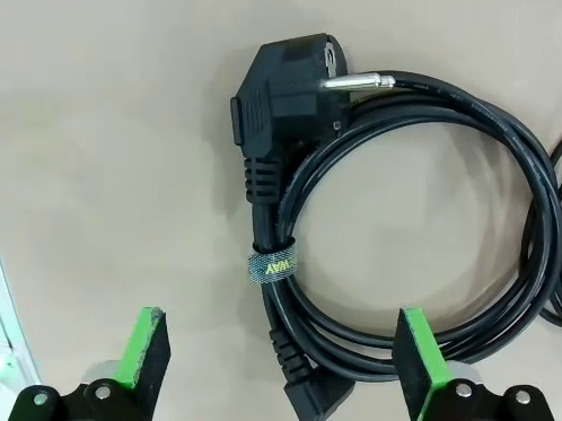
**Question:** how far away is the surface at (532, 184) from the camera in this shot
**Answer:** 15.2 cm

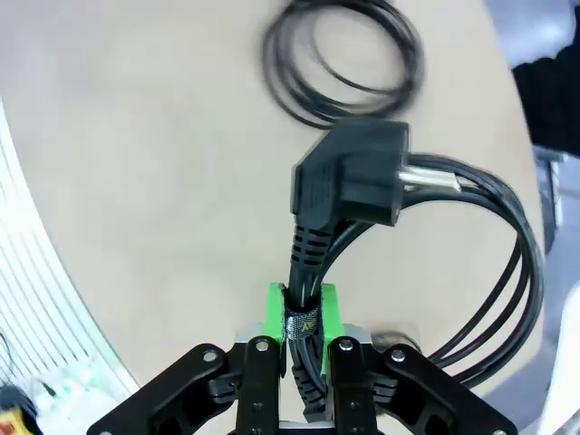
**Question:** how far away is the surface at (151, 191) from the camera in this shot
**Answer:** 29.8 cm

